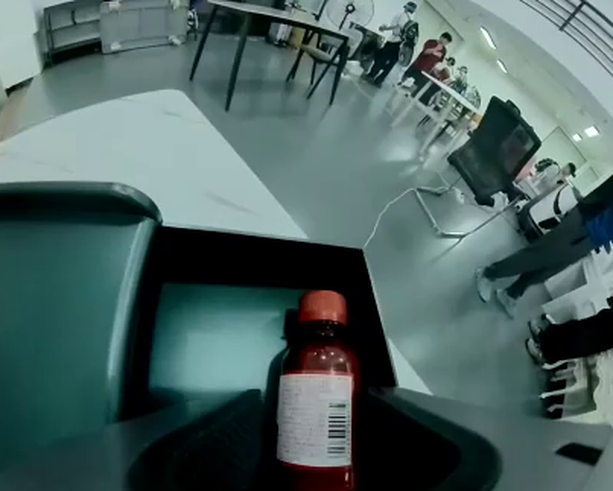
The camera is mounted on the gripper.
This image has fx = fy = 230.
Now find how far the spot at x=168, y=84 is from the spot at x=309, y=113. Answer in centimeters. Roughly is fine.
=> 127 centimeters.
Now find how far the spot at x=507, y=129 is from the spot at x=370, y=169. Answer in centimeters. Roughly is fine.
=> 101 centimeters.
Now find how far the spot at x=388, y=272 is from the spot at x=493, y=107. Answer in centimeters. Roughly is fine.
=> 132 centimeters.
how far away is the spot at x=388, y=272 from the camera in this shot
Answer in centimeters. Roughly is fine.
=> 123 centimeters.
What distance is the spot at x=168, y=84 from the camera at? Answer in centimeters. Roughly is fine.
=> 165 centimeters.
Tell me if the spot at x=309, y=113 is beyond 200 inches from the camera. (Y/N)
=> N.
